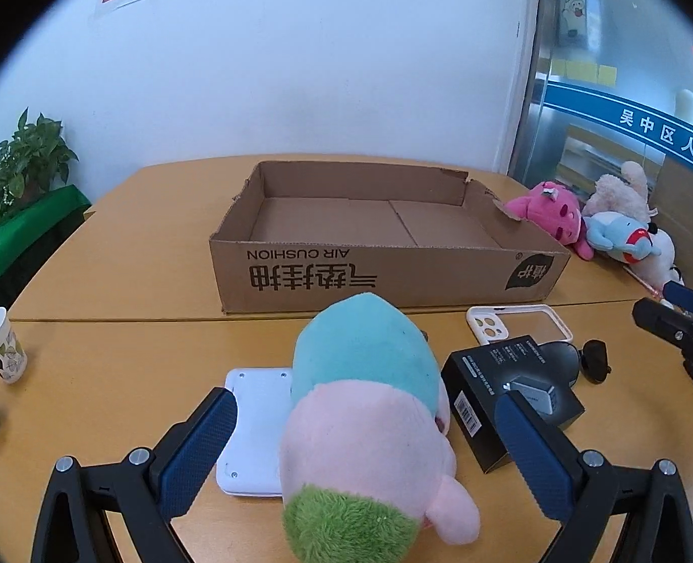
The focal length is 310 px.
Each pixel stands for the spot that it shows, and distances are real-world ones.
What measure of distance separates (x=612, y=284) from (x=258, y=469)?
676 millimetres

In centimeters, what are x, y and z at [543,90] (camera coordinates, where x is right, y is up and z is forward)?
(73.2, 74.9, 83.4)

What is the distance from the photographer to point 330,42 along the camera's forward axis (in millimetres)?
754

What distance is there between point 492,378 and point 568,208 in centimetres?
50.2

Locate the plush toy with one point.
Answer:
(362,403)

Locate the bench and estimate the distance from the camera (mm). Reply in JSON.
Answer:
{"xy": [111, 352], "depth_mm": 247}

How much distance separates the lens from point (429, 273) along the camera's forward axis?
11.67 inches

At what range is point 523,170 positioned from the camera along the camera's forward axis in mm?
1035

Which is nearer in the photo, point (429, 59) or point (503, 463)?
point (503, 463)

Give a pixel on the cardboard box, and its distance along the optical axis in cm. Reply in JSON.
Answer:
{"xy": [388, 272], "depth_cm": 29.0}

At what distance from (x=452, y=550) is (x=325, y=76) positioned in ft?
3.559

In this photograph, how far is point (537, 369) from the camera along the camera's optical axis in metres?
0.223

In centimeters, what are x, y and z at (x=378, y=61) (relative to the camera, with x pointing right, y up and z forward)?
(8.8, 70.7, 80.8)

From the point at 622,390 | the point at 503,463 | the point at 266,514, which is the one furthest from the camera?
the point at 622,390

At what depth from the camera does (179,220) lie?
488mm

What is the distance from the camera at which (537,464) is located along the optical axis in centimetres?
6.5

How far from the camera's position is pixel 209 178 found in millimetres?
686

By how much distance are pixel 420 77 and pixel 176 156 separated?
0.863 m

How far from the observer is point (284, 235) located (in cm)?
44.3

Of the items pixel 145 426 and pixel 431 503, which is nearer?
pixel 431 503
